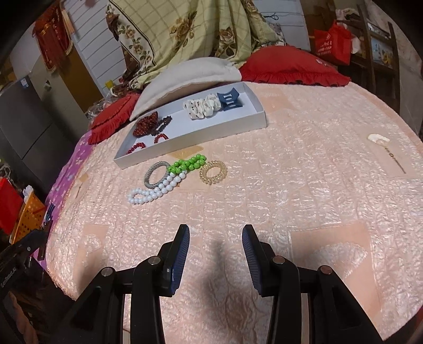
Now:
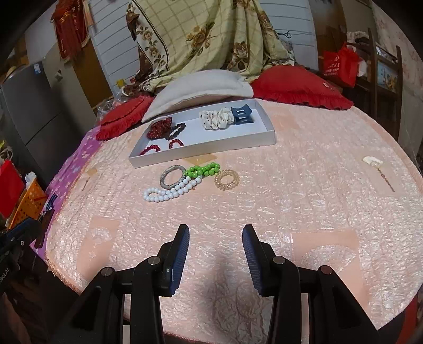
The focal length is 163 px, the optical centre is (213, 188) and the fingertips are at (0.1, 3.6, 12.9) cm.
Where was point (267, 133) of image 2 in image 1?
[257, 115]
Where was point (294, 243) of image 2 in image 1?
[293, 243]
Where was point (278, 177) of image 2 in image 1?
[272, 164]
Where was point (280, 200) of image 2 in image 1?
[275, 191]
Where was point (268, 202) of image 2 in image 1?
[261, 195]
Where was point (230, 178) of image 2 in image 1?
[216, 171]
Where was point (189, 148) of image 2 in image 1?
[173, 141]
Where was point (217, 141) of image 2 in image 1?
[202, 130]
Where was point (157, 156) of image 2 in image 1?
[141, 153]
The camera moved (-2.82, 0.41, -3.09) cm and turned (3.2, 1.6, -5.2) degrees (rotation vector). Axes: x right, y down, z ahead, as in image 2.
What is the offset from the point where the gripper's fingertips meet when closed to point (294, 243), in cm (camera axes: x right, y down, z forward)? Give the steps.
In image 1: (293, 243)
Lens distortion: large, but it mostly cancels out here
With the camera's turn undone = (293, 243) rotated by (-3.2, -1.6, 5.2) degrees = (283, 260)
Shift in y = 260 − 243 = 17 px
Pixels from centre = 260 − 188 = 72 px
Depth = (focal length × move down − pixels from centre × move ahead) / shift = (163 × 0.41 − 72 × (-3.09)) / 17 = (66.83 − (-222.48)) / 17 = 289.31 / 17 = 17.0 cm
Right of the camera ≈ 9.8 cm
Down from the camera ≈ 6.6 cm
Offset = (right, down, depth) − fingertips = (9.8, 6.6, 17.0) − (0.1, 3.6, 12.9) = (9.7, 3.0, 4.1) cm
Between the fingers? no
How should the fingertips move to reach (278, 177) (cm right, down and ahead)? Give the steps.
In image 1: (272, 164)
Lens distortion: too large to triangulate
Estimated depth ≈ 25.2 cm
Right of the camera ≈ 10.7 cm
Down from the camera ≈ -1.8 cm
Offset = (right, down, depth) − fingertips = (10.7, -1.8, 25.2) − (0.1, 3.6, 12.9) = (10.6, -5.4, 12.3) cm
Between the fingers? no
